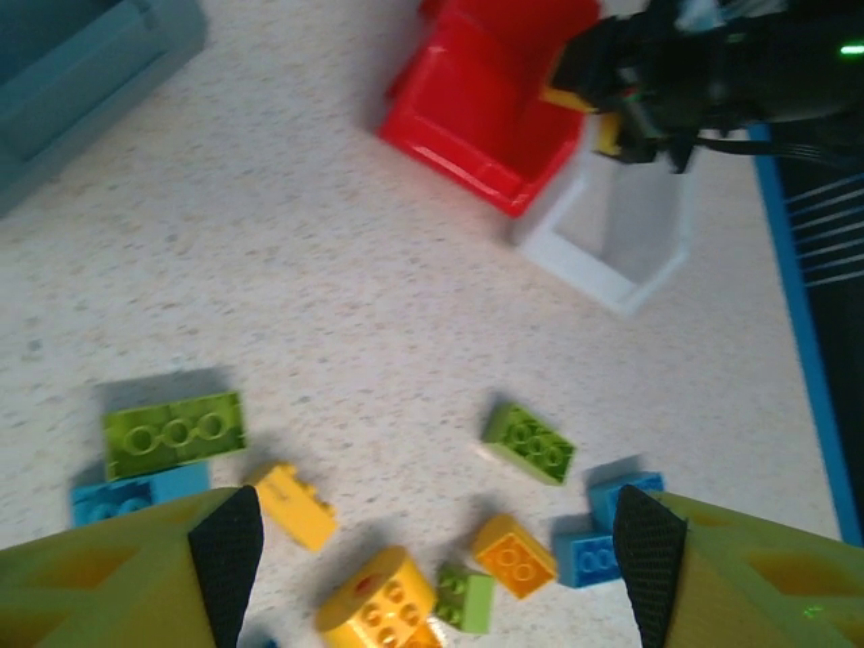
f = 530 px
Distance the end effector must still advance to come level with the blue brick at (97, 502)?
4 inches
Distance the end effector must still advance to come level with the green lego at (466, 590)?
5 inches
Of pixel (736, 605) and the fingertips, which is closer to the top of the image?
the fingertips
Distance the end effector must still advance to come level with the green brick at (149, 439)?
5 inches
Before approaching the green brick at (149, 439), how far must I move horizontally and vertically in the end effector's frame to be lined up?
6 inches to the left, then 4 inches down
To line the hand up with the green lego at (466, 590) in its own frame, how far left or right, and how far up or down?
1 inch to the right, then 8 inches down
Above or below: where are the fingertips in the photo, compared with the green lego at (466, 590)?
above
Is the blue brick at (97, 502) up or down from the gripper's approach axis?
down
